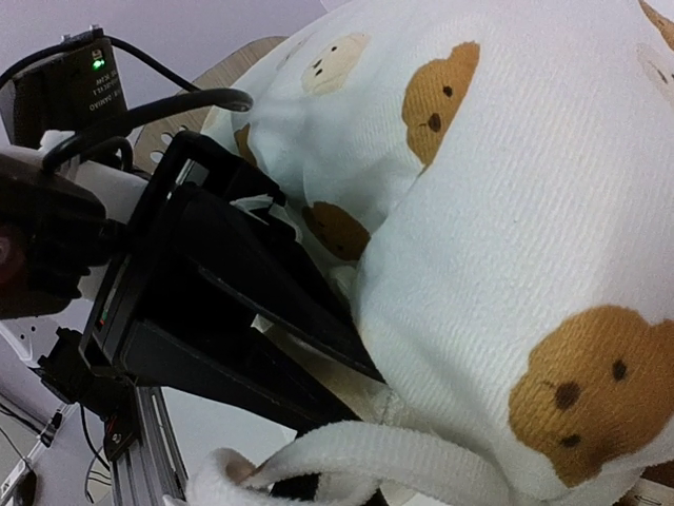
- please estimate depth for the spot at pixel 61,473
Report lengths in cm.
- 41.2 cm
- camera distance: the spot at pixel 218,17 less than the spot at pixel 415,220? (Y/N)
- N
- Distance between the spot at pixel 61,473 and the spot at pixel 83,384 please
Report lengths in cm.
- 23.7 cm
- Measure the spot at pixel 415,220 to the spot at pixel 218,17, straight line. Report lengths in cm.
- 71.3 cm
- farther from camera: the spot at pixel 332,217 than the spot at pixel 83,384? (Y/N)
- N
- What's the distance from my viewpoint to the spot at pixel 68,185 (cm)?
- 7.3 cm
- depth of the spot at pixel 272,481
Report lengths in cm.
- 6.5 cm
